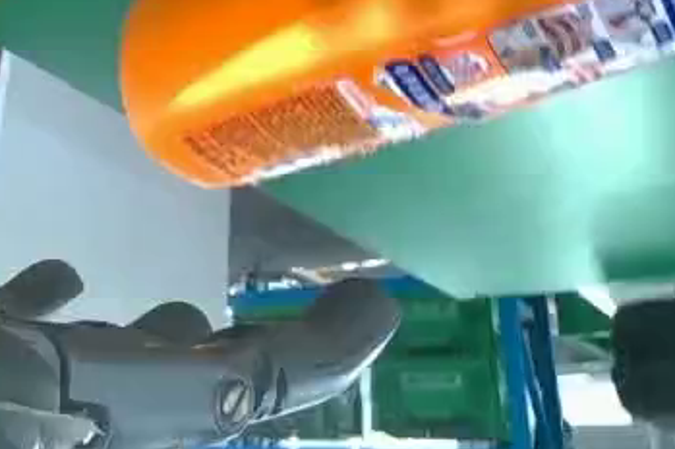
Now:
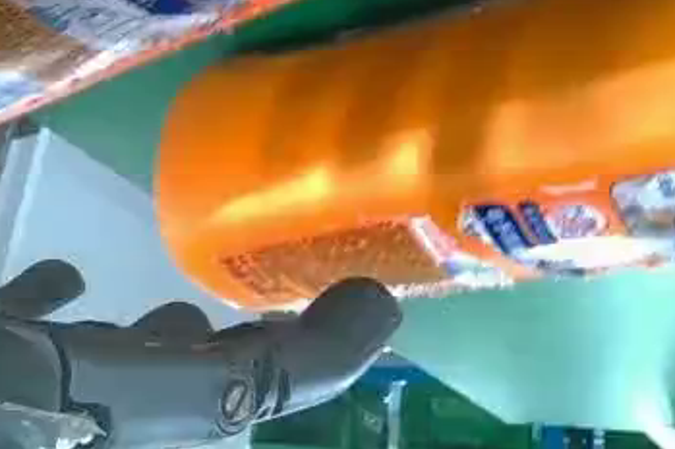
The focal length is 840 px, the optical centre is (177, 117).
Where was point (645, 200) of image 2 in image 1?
[514, 42]
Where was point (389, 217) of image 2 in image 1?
[317, 83]
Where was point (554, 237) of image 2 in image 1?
[450, 83]
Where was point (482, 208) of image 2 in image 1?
[390, 65]
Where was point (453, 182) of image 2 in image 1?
[364, 46]
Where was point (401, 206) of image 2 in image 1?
[326, 72]
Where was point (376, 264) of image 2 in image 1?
[312, 125]
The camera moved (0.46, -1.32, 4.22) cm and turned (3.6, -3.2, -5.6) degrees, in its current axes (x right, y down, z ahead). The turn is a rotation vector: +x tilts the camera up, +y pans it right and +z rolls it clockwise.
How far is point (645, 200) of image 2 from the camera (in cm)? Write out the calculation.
In image 1: (514, 42)
Lens distortion: small
With the camera's turn undone = (514, 42) rotated by (-3.6, 3.2, 5.6) degrees = (572, 130)
Disparity in x = 572 - 645 = -73 px
Pixels from centre = 572 - 177 = 395 px
Depth = (focal length * move right - pixels from centre * move ahead) / disparity = (840 * 0.46 - 395 * 4.22) / (-73) = (386.4 - 1666.9) / (-73) = -1280.5 / (-73) = 17.5 cm
